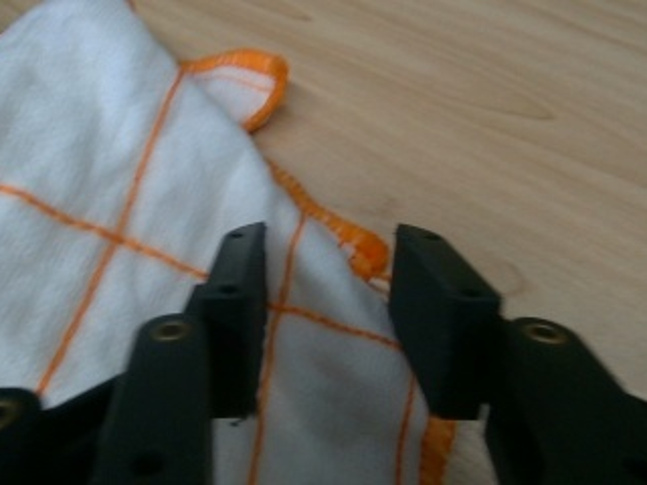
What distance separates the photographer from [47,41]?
0.418ft

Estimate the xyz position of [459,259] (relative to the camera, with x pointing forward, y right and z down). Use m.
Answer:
(0.083, 0.025, 0.003)

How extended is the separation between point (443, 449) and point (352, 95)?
0.12m

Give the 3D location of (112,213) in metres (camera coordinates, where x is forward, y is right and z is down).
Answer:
(0.111, -0.056, -0.008)

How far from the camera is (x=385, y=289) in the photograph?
0.11 m

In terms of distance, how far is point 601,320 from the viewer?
12.2cm

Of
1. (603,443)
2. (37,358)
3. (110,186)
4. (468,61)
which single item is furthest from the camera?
(468,61)

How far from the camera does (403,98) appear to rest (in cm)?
15.8

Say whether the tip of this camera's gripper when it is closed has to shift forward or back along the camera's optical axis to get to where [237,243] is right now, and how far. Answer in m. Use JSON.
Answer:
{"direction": "back", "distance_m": 0.022}

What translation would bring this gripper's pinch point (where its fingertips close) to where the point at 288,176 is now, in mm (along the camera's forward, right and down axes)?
(29, -11, -28)

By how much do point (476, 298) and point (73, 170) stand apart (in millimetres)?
105

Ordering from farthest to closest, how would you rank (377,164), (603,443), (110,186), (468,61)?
(468,61) > (377,164) > (110,186) > (603,443)

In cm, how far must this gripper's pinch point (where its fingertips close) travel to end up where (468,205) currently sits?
5.4

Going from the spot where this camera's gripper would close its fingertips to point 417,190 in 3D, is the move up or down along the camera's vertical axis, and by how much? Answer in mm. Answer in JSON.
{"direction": "up", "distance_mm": 23}

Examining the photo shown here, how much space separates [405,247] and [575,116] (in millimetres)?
104

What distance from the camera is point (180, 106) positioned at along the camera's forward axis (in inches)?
5.08

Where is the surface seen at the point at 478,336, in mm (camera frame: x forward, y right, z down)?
(72, 24, 15)

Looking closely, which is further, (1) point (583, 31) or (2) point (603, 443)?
(1) point (583, 31)

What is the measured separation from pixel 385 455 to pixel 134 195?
0.290ft

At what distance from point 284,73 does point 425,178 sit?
63 millimetres

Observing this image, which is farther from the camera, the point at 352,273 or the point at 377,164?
the point at 377,164

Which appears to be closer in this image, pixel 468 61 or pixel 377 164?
pixel 377 164

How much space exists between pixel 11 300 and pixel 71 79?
6.9cm

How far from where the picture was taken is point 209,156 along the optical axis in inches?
4.81

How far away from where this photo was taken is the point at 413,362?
3.38 inches

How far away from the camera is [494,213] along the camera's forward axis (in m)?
0.14

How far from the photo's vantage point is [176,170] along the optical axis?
0.12m
